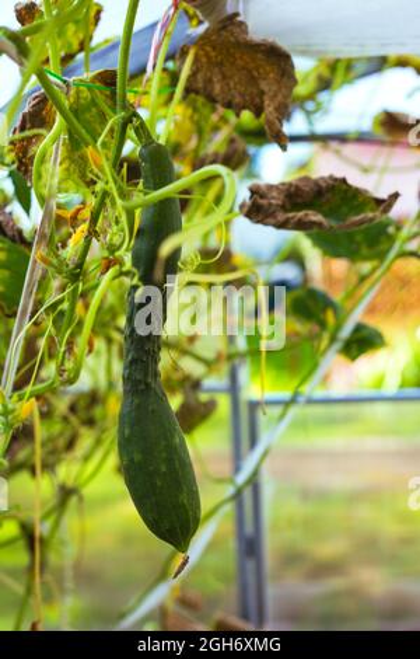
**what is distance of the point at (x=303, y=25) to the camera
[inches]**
55.8 in

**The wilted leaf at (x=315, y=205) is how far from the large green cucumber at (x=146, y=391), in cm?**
27.8 cm

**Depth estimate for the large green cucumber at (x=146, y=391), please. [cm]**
106.5 cm

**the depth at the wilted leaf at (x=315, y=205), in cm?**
125.8 cm

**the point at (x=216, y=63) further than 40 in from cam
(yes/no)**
yes

